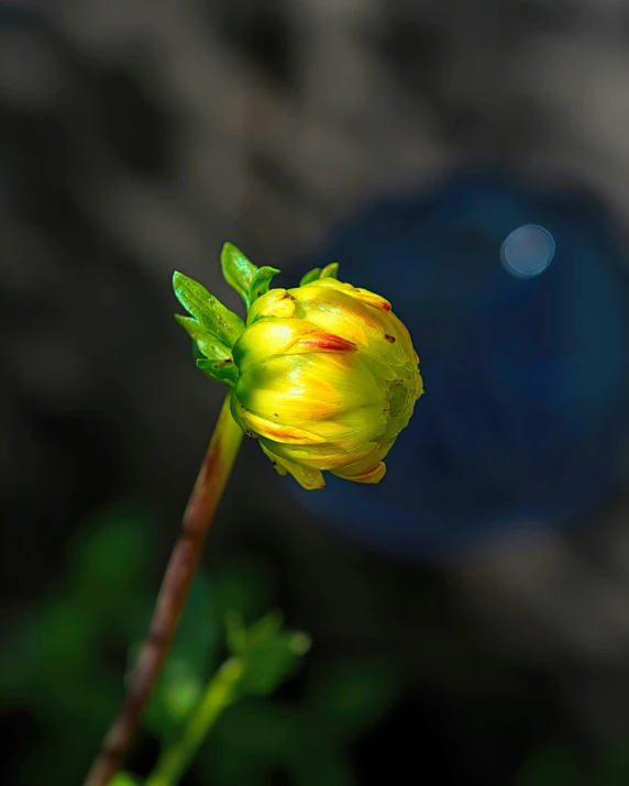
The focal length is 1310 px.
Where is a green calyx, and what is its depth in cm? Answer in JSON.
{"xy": [223, 320], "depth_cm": 20.0}
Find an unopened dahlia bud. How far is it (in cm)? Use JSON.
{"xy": [320, 378], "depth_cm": 18.9}
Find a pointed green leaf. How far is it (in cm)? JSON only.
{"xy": [264, 652], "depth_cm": 23.1}
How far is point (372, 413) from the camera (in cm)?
18.7
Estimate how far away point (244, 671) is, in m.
0.23
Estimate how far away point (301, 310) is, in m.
0.19
